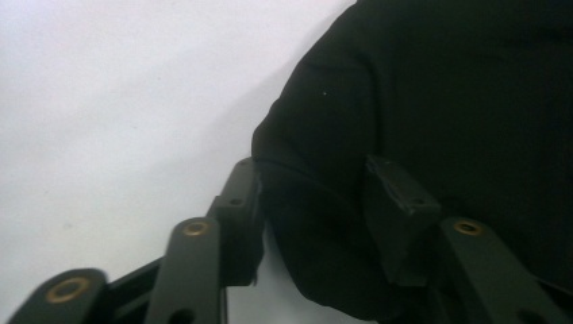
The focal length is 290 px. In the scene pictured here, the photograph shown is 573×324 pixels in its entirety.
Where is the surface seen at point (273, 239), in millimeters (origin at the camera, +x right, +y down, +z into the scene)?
(-4, 24, 91)

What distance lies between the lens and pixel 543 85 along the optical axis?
0.118 m

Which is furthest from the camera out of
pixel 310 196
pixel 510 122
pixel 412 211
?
pixel 510 122

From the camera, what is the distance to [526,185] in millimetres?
106

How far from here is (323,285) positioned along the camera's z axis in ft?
0.279

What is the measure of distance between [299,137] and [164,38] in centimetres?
6.9

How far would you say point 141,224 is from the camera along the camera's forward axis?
0.333 feet

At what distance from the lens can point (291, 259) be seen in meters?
0.086

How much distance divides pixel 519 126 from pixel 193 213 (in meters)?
0.128

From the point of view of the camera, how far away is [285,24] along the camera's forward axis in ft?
0.403

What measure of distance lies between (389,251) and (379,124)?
0.045 meters

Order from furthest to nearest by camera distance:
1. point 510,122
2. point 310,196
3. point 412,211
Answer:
point 510,122, point 310,196, point 412,211

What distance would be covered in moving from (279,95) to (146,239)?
6.9cm

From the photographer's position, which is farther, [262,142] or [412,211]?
[262,142]

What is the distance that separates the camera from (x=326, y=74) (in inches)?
3.98

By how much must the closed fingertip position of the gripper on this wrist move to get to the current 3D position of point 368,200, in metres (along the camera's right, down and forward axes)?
(0.016, 0.004, -0.023)

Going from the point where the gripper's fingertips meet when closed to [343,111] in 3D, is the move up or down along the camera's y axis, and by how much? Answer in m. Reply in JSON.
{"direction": "up", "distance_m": 0.025}

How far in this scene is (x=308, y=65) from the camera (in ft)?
0.334

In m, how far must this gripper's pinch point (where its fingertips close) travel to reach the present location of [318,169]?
0.019

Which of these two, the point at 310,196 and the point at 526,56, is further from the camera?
the point at 526,56

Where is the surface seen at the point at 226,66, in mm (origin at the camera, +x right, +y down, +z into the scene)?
(-24, -38, 116)

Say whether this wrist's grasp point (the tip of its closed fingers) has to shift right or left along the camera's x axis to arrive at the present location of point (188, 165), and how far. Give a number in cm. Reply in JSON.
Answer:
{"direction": "left", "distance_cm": 4.5}

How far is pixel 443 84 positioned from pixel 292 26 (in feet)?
0.214

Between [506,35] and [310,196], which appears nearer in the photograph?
[310,196]

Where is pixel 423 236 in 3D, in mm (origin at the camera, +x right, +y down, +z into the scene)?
(33, 18, 70)

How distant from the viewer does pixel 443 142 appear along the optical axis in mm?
106
